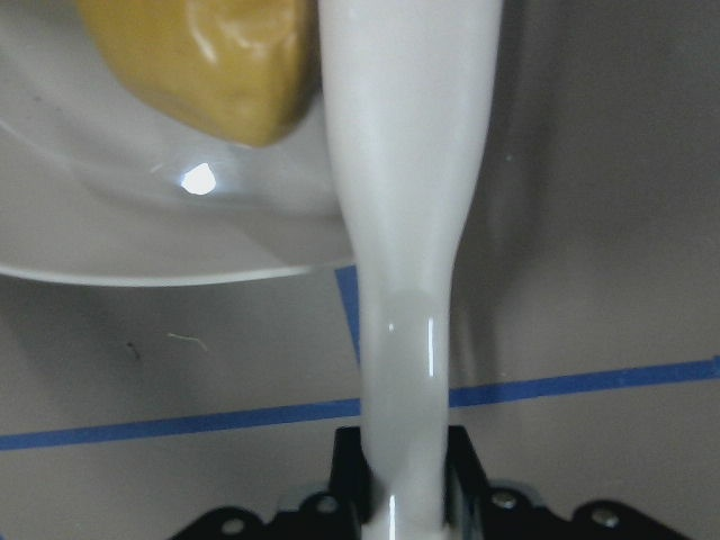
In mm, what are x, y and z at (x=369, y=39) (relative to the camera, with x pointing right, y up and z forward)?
(2, 48, 107)

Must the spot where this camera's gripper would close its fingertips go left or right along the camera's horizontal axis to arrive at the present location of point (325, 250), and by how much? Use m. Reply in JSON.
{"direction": "left", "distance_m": 0.024}

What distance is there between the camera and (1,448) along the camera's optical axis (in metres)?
0.26

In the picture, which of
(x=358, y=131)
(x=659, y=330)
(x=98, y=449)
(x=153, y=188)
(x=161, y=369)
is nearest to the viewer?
(x=358, y=131)

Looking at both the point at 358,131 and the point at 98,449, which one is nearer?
the point at 358,131

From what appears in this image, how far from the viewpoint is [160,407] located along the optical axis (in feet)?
0.78

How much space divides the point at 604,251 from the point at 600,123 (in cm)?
4.7

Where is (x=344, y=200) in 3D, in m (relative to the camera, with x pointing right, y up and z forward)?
(-0.004, 0.017, 0.123)

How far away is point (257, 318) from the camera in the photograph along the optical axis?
0.691ft

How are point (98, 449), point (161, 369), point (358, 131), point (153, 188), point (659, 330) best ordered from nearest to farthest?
point (358, 131) < point (153, 188) < point (659, 330) < point (161, 369) < point (98, 449)

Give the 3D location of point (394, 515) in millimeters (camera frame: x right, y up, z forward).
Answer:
(8, -62, 132)

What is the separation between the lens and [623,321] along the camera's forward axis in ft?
0.66

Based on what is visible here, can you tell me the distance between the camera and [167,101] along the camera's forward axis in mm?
153

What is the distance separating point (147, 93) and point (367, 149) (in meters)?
0.08

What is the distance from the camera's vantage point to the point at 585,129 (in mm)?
170

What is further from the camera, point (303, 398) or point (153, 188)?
point (303, 398)

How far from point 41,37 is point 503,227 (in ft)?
0.54

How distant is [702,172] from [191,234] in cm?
17.5

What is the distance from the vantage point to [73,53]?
16.8 centimetres

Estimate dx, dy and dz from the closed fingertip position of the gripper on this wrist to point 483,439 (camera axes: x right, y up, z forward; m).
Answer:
(0.042, -0.017, 0.071)

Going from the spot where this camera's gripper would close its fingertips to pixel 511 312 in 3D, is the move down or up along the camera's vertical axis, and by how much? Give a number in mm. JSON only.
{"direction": "up", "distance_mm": 42}

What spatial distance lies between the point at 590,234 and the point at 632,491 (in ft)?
0.44

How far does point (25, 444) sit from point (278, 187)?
0.631 ft

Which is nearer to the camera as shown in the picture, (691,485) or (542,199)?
(542,199)

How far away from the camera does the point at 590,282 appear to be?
194mm

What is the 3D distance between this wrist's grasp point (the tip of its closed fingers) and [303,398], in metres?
0.08

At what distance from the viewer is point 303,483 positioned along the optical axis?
25.1 cm
